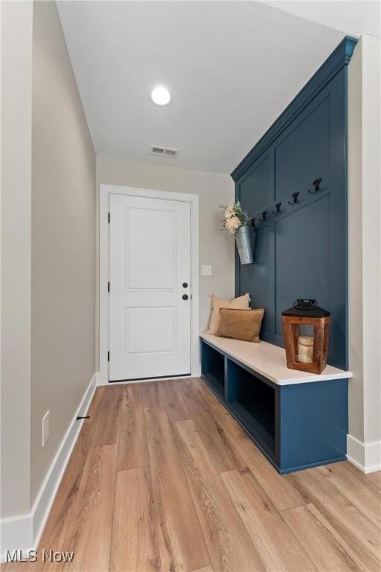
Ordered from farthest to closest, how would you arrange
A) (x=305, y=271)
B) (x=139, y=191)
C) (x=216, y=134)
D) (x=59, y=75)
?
(x=139, y=191) → (x=216, y=134) → (x=305, y=271) → (x=59, y=75)

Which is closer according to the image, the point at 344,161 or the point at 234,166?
the point at 344,161

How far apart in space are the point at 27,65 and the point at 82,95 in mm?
1071

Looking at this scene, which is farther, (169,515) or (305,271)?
(305,271)

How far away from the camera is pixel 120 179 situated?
8.55 ft

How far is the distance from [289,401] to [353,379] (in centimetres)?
41

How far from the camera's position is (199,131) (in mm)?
2164

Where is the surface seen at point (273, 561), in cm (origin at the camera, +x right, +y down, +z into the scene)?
(29, 97, 85)

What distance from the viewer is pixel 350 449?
1374 mm

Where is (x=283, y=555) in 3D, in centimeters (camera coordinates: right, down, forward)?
(34, 97, 87)

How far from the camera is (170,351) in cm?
269

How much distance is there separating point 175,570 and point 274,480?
0.63m

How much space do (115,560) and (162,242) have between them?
2.35m

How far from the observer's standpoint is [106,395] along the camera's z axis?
2.26 meters

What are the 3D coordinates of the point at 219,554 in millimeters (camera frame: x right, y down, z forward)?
(103, 966, 869)

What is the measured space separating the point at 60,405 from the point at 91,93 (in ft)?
6.86

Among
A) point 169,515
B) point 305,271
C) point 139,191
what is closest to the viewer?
point 169,515

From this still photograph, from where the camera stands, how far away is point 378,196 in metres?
1.34

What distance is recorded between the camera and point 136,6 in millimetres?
1220

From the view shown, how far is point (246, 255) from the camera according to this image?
8.07 feet

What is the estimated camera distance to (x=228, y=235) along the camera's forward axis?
2920mm

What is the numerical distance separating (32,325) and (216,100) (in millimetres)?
1965

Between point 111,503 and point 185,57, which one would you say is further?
point 185,57
